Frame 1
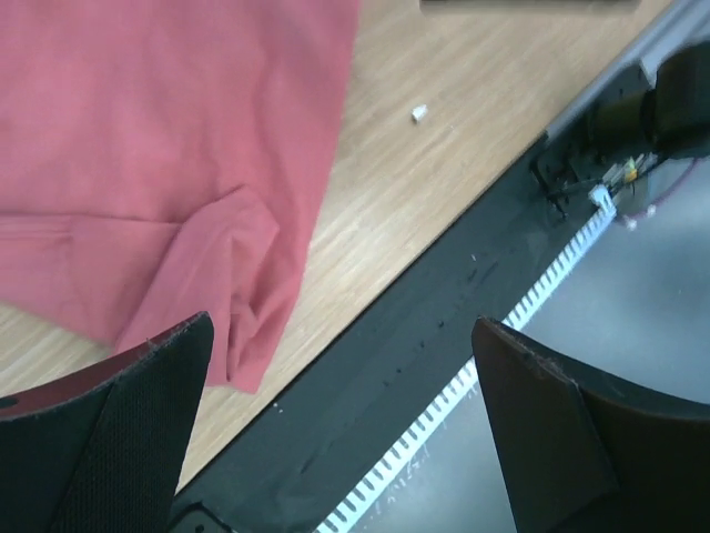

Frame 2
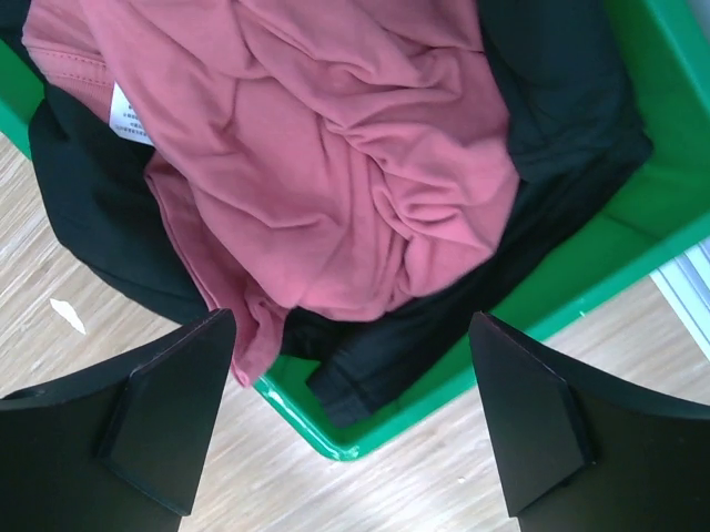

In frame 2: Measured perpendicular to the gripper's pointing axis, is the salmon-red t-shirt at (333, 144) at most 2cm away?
Yep
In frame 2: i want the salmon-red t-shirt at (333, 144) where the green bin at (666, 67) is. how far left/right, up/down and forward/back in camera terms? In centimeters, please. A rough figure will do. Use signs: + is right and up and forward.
(14, 2, -3)
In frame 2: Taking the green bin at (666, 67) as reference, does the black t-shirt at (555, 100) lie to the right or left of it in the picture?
left
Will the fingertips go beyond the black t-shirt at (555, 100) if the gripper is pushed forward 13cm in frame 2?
Yep
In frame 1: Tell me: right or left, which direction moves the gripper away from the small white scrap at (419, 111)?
left
